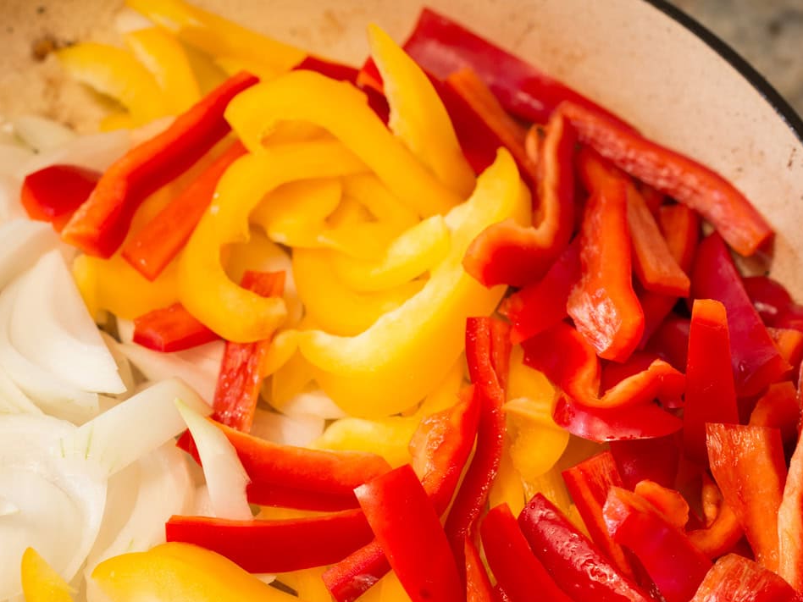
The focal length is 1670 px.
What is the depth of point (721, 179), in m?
0.47
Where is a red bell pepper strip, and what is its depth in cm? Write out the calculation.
Location: (485, 434)
Opposite edges: (460, 561), (490, 317)
Span in the image = √((490 − 460)² + (561 − 317)²) = 246 px
Physical span ≈ 6.2 cm
Depth = focal length × physical span / span in the image = 1670 × 6.2 / 246 = 42.1 cm
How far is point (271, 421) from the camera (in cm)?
45.2
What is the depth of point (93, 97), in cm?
51.6
